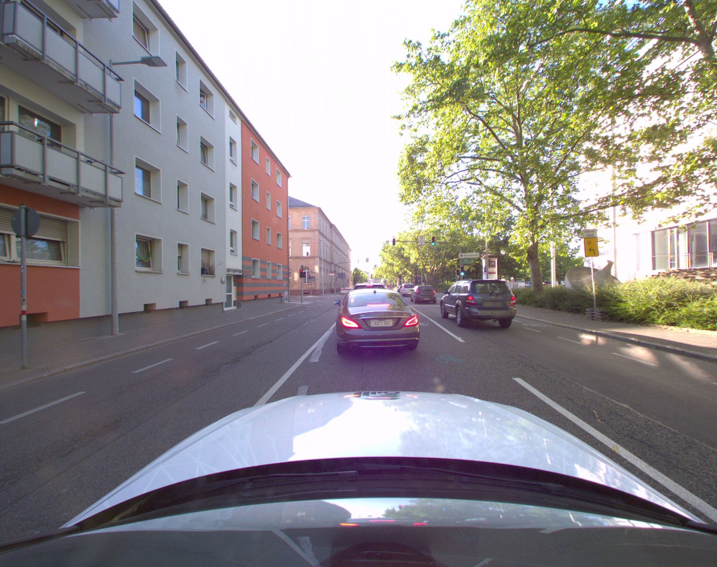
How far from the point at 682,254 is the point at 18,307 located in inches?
1210

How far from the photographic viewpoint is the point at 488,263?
2734 centimetres

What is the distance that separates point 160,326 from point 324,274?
3940 centimetres

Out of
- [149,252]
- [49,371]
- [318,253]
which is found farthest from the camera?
[318,253]

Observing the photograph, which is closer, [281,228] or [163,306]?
[163,306]

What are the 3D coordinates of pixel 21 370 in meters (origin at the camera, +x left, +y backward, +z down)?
(6.49, -5.86, 1.66)

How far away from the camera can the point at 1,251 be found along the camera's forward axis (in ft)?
23.9

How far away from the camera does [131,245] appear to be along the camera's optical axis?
1040cm

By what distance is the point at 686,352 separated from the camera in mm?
5927

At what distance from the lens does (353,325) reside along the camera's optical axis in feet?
19.1

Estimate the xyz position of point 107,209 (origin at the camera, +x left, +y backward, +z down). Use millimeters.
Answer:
(7966, -9520, -2317)

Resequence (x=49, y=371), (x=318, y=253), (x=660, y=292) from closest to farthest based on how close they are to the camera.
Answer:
(x=49, y=371) → (x=660, y=292) → (x=318, y=253)

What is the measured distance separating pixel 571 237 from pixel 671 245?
1073 cm

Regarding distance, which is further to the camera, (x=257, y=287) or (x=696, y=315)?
(x=257, y=287)

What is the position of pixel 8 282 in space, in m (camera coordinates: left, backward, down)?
(8.10, -7.05, -0.02)

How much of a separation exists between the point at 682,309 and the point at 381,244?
64.4m

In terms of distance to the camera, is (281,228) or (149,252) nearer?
(149,252)

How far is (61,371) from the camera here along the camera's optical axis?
5.97m

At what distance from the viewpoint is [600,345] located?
683 centimetres

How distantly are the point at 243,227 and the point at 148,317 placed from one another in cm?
901

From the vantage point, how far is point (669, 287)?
9.09m

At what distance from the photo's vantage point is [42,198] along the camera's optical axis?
25.5 feet

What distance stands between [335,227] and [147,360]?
177 feet
